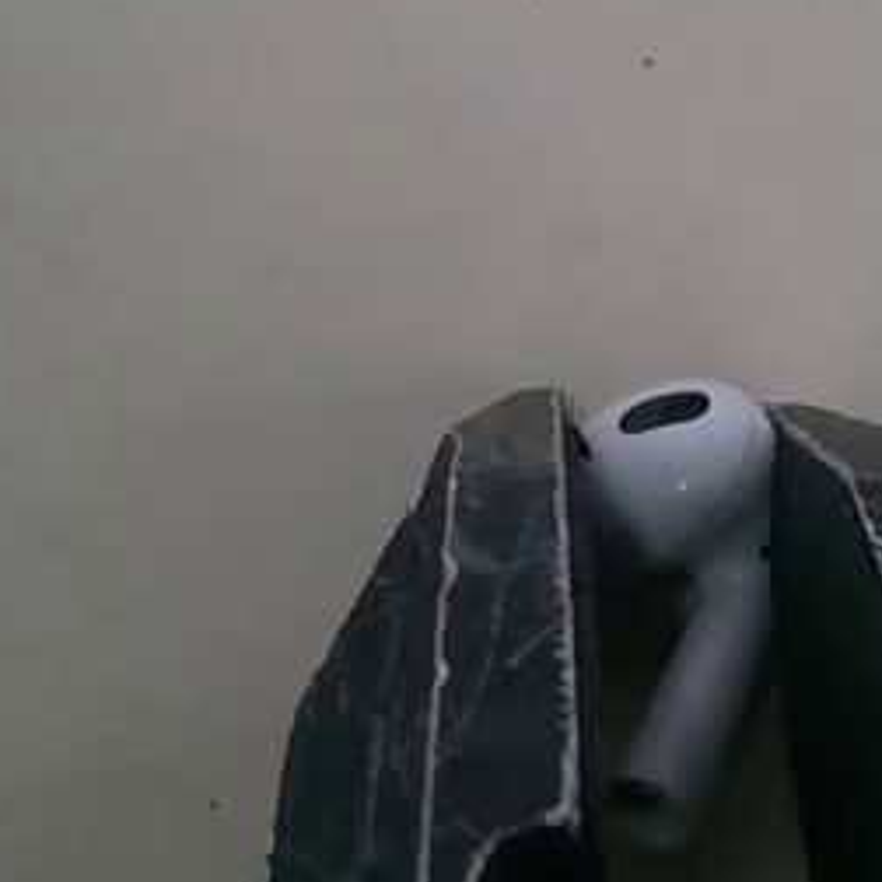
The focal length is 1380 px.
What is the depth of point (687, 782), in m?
0.09
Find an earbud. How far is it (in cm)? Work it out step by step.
Location: (687, 449)
Endpoints: (673, 382), (705, 801)
Apparent size = sqrt((705 - 673)**2 + (801 - 382)**2) = 420 px
Actual size ~ 2.7 cm
Depth = focal length * actual size / apparent size = 1380 * 2.7 / 420 = 8.9 cm
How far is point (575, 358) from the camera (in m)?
0.11
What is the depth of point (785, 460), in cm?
9.0
